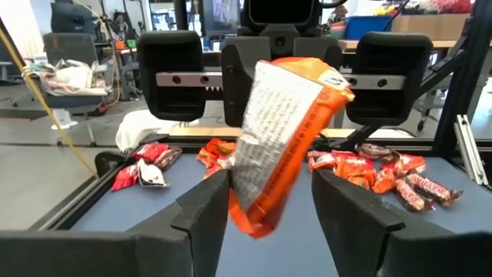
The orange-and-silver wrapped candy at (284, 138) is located 1.0 in from the end effector's fingertips.
